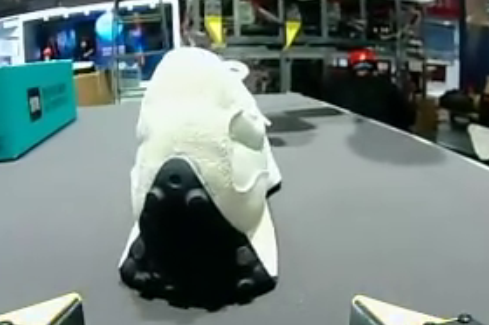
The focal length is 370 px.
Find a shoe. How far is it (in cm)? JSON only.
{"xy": [201, 245], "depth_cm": 17.2}
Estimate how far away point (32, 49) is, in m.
4.886
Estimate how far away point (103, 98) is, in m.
3.456
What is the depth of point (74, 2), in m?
4.847
